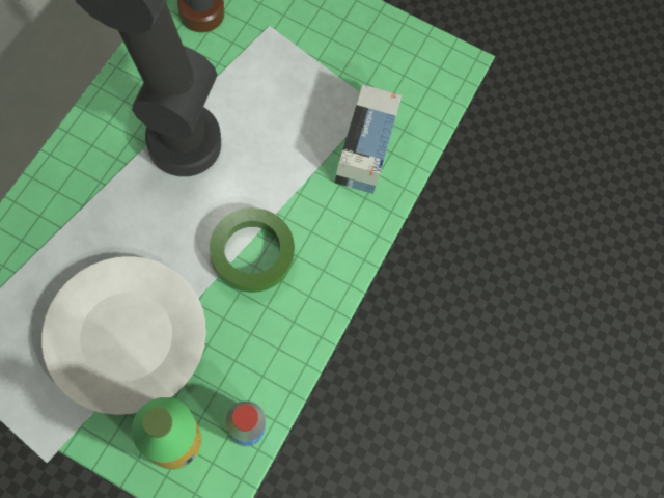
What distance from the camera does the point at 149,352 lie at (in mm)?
1029

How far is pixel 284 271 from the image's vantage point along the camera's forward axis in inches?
41.81

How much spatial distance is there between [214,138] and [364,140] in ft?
0.69

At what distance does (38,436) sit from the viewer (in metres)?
0.98

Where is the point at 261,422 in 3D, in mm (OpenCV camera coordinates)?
(-83, 207, 942)

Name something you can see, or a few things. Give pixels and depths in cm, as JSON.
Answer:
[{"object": "bottle", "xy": [167, 433], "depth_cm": 82.9}, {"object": "box", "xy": [367, 139], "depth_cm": 108.9}, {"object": "plate", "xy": [123, 334], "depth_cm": 103.4}]

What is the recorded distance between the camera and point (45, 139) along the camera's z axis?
5.374 feet

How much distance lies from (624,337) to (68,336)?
1282 mm

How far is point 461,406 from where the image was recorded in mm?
1728

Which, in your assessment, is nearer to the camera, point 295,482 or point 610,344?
point 295,482

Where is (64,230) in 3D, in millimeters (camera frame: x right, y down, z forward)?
(-366, -25, 1078)

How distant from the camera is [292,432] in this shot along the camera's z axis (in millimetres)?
1676

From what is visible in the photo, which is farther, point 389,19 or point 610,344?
point 610,344

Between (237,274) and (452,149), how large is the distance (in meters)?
1.02

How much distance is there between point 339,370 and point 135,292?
761 millimetres

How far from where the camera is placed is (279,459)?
165.5cm

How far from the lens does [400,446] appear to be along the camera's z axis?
5.535 feet
